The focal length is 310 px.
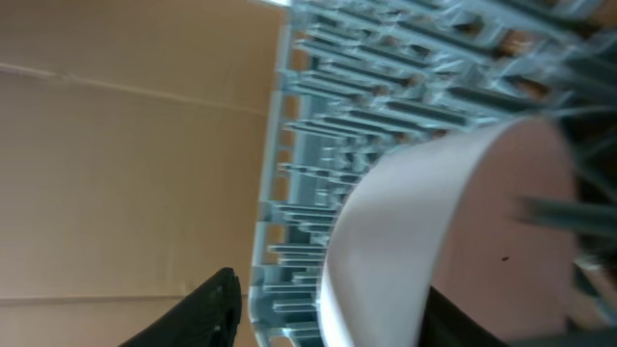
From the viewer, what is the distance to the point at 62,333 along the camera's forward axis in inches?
21.23

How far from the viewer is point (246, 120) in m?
0.63

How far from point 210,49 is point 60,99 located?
264mm

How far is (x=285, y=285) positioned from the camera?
1.467ft

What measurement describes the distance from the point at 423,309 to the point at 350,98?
35.8cm

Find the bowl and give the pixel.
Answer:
(434, 222)

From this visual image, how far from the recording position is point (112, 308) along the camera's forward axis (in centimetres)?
56.5

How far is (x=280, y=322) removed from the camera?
409 millimetres

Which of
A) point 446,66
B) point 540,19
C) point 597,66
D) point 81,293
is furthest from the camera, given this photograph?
point 81,293

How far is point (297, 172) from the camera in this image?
1.507 ft

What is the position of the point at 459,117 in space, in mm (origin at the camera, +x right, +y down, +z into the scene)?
(114, -44, 239)

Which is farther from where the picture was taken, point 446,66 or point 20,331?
point 20,331

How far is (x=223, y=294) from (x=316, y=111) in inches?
15.79

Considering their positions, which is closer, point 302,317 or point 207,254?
point 302,317

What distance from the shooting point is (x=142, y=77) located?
0.55 m

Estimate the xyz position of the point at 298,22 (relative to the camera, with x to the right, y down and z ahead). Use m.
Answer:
(-0.018, -0.219, 0.452)

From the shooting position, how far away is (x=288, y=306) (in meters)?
0.43

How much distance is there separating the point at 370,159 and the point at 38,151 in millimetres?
537
